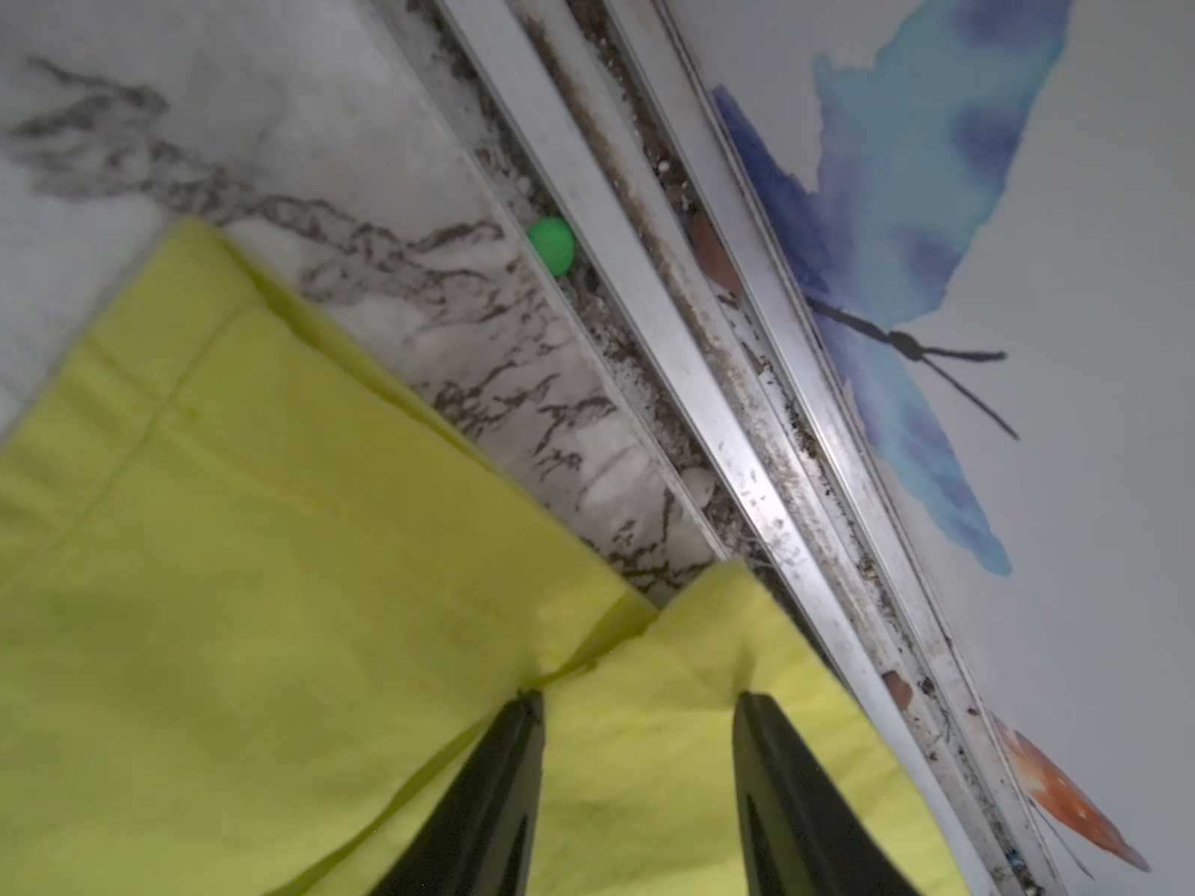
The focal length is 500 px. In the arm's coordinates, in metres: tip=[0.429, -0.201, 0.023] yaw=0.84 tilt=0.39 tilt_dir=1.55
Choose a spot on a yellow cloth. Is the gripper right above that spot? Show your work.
Yellow cloth: pixel (241, 592)
Where the gripper would land: (622, 715)
Gap right in the picture ≈ -0.062 m
Gap up in the picture ≈ 0.032 m
Picture right, in the arm's axes = (cos(yaw), sin(yaw)) = (cos(0.84), sin(0.84)) = (0.667, 0.745)
Picture up, in the arm's axes = (-sin(yaw), cos(yaw)) = (-0.745, 0.667)
Move = gap right * picture right + gap up * picture up = -0.062 * (0.667, 0.745) + 0.032 * (-0.745, 0.667) = (-0.065, -0.025) m
New position = tip + move = (0.429, -0.201) + (-0.065, -0.025) = (0.364, -0.226) m
Distance to move = sqrt((-0.065)^2 + (-0.025)^2) = 0.070 m
Lined up (within 0.02 m)? 0.070 >= 0.02, so no
